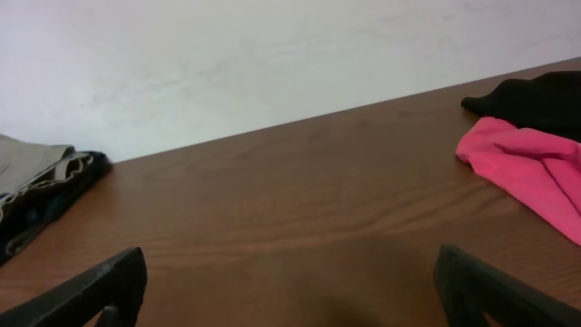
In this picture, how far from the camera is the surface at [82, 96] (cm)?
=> approximately 58.0 cm
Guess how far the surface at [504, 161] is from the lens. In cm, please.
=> approximately 33.6 cm
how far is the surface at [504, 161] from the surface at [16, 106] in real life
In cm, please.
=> approximately 84.9 cm
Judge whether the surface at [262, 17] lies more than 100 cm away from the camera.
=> no
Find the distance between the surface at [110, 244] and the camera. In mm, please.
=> approximately 422 mm
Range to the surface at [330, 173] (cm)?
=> approximately 43.1 cm
